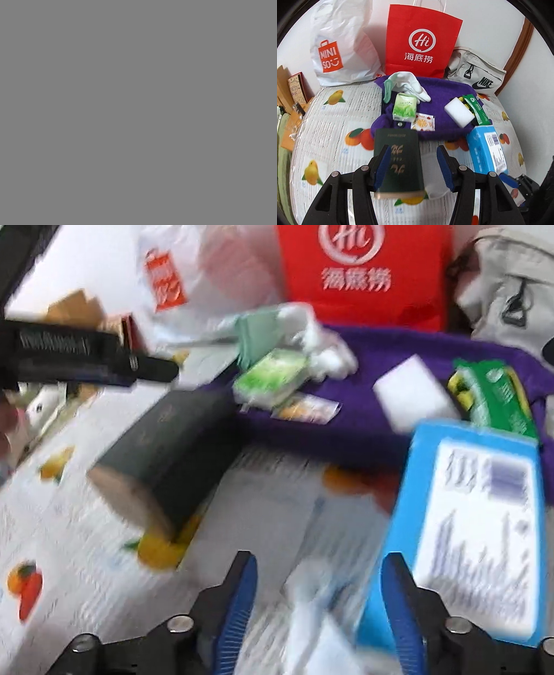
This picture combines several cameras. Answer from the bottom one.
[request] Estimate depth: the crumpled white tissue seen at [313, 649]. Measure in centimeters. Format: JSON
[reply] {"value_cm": 17.1}
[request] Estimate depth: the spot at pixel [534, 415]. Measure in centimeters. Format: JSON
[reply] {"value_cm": 22.6}
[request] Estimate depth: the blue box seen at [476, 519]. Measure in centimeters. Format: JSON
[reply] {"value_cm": 14.8}
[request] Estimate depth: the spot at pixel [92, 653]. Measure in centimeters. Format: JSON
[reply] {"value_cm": 6.3}
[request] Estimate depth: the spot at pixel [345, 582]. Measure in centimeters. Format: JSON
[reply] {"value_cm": 20.0}
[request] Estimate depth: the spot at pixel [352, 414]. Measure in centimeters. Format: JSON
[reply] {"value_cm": 31.8}
